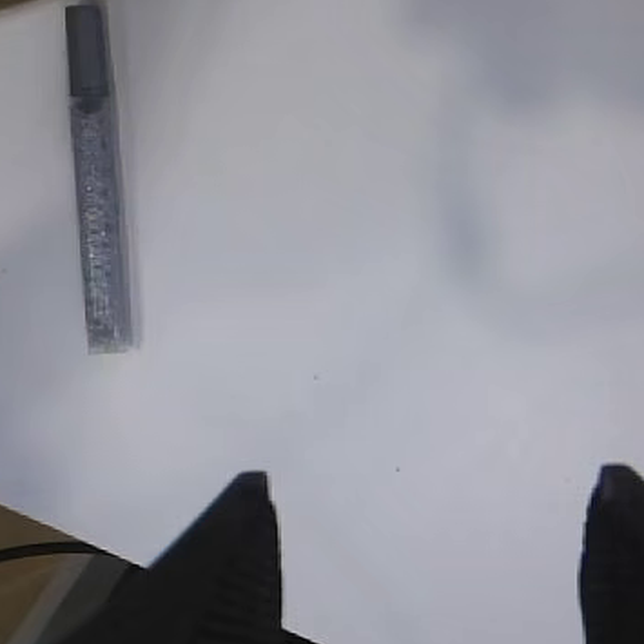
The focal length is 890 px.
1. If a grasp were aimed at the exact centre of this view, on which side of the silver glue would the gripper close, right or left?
right
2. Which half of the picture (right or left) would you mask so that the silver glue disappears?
left
